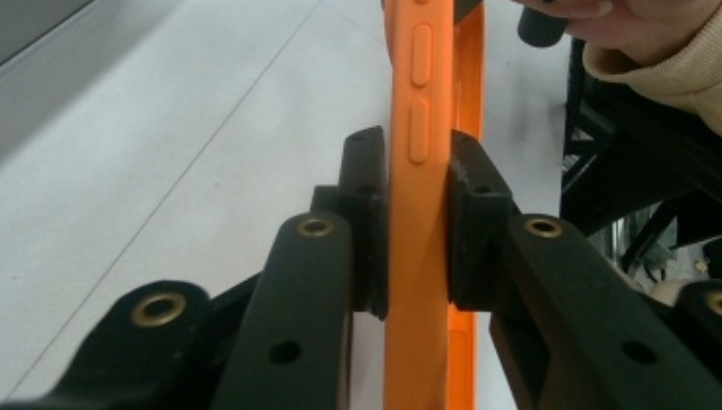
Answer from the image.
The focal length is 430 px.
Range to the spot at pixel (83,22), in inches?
7.5

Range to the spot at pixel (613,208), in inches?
18.2

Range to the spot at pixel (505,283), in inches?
3.0

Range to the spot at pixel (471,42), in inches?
7.5

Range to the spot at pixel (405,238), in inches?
3.5

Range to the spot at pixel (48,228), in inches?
5.9

